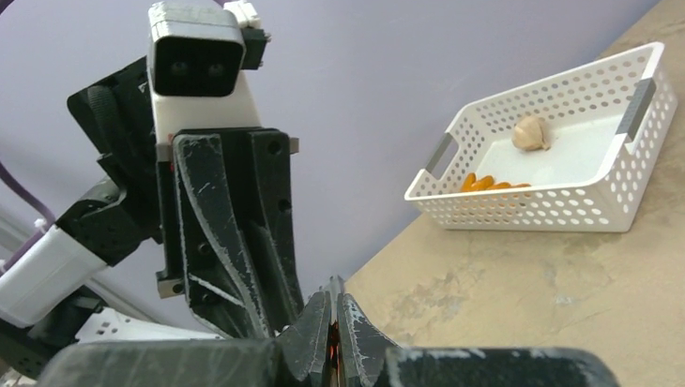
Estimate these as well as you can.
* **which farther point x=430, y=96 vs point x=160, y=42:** point x=430, y=96
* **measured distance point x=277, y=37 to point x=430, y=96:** 26.2 cm
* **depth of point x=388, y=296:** 62.0 cm
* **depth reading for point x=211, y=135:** 20.5 cm
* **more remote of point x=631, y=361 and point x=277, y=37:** point x=277, y=37
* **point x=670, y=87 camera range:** 45.3 cm
